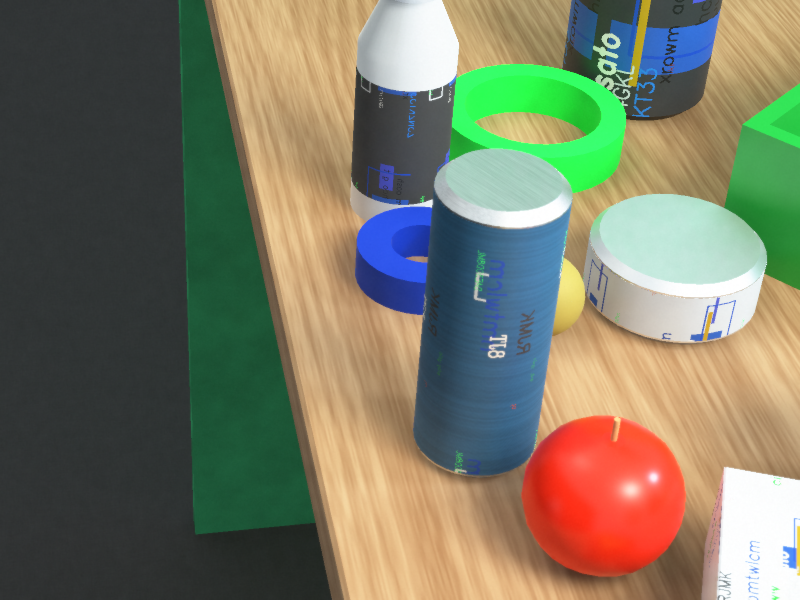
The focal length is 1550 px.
Q: distance camera the can near <489, 309>
Options: 59.4 centimeters | 114.8 centimeters
A: 59.4 centimeters
Q: Between the spot at <634, 469> and the spot at <397, 52>, which is at greater depth?
Options: the spot at <634, 469> | the spot at <397, 52>
A: the spot at <397, 52>
Q: the depth at the spot at <645, 330>?
Options: 72.9 centimeters | 110.7 centimeters
A: 72.9 centimeters
Q: Which of the spot at <545, 97> and the spot at <590, 406> is the camera farther from?
Options: the spot at <590, 406> | the spot at <545, 97>
A: the spot at <545, 97>
Q: What depth would a depth sensor at the camera report for the spot at <443, 360>?
Options: 61.8 centimeters | 33.9 centimeters
A: 61.8 centimeters
Q: In this picture, how far from the camera is the spot at <791, 494>?
Options: 126.7 centimeters | 59.1 centimeters
A: 59.1 centimeters
